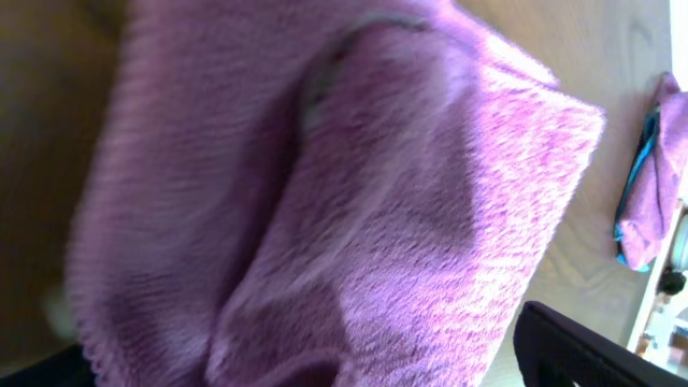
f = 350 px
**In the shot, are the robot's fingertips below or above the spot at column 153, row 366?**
above

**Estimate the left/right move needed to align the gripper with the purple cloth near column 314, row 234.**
left: 0.7 cm

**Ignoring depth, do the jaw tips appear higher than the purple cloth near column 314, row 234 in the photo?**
no

